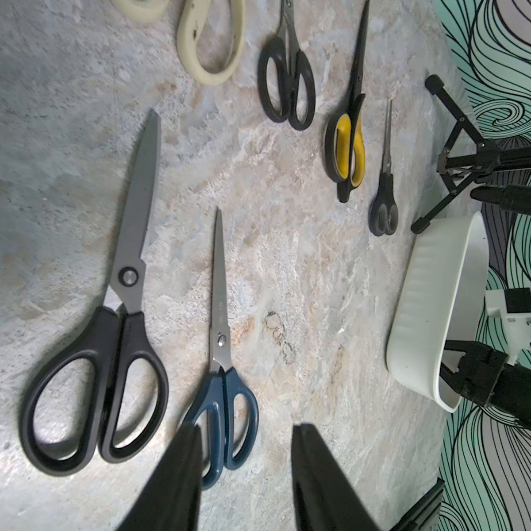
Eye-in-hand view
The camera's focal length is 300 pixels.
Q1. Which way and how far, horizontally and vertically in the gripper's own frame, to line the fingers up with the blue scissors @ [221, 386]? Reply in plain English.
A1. The alignment correction needed for the blue scissors @ [221, 386] in the gripper's own frame is 17 mm to the left and 67 mm down.

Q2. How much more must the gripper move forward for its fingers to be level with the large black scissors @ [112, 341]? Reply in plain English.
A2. It's 54 mm.

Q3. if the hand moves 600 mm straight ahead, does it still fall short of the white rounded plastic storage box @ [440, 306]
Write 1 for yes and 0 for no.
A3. 0

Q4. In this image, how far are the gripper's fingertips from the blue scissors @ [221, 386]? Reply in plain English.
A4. The gap is 108 mm.

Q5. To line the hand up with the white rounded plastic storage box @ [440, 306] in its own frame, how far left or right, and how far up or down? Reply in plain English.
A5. Shift 237 mm to the right and 113 mm down.

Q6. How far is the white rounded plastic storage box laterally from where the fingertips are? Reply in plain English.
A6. Just about 237 mm to the right.

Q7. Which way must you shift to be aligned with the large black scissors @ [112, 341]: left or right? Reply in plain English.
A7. The large black scissors @ [112, 341]? left.

